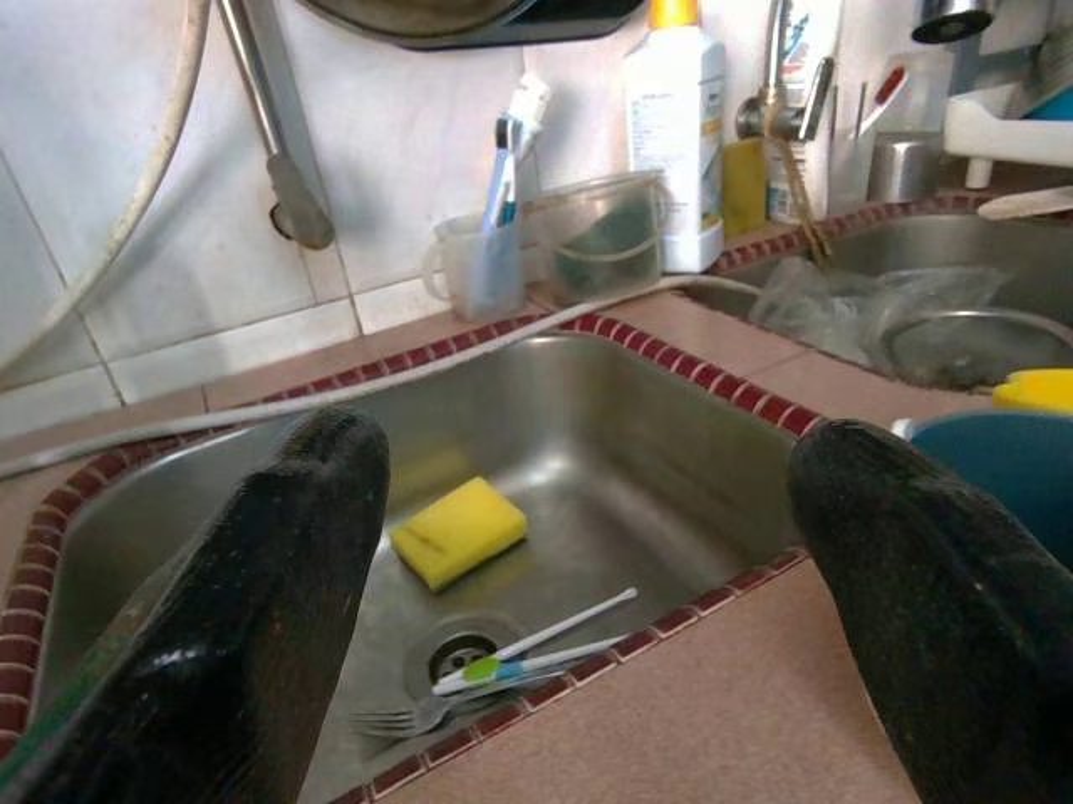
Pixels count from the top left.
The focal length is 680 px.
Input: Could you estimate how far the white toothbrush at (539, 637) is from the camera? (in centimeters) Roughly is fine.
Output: 47 centimeters
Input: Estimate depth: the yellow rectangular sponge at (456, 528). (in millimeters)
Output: 544 millimeters
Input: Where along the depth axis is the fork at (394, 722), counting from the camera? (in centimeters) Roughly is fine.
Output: 43 centimeters
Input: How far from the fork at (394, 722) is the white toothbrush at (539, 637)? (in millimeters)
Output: 108 millimeters
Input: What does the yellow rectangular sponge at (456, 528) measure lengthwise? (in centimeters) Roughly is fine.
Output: 10 centimeters
